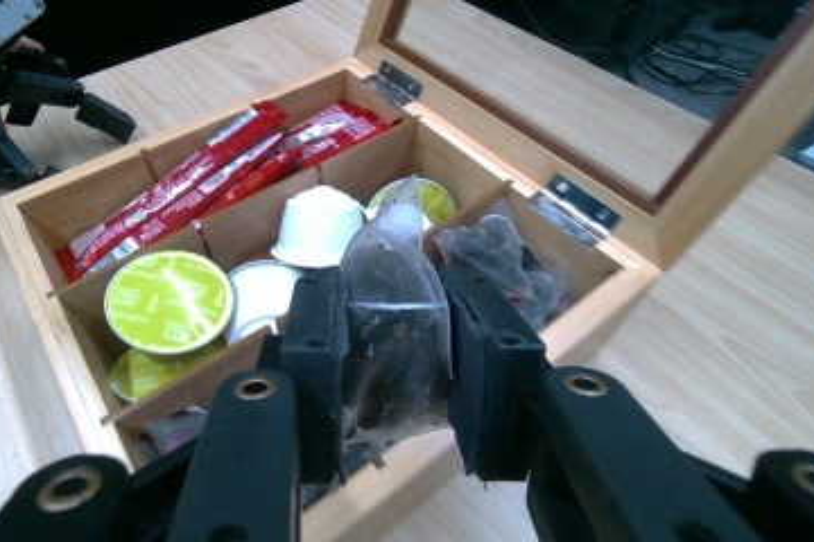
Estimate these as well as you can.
Input: Is the cup at (322,220) farther from the camera than the teabag at (396,371), or is it the other way around?
Output: the cup
Input: Is the breadth of the lid at (170,296) smaller than 1 in?
Output: no
